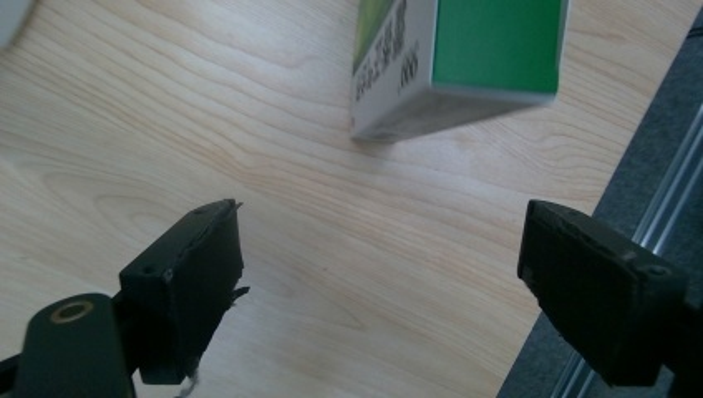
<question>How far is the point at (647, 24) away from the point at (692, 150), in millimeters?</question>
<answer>1022</answer>
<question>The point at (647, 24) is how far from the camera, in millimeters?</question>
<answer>221</answer>
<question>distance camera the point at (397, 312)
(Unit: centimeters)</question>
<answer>22.5</answer>
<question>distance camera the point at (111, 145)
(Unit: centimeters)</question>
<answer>20.2</answer>
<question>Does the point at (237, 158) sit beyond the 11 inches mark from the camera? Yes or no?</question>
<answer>no</answer>
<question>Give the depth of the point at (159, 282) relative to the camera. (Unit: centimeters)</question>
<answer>6.2</answer>
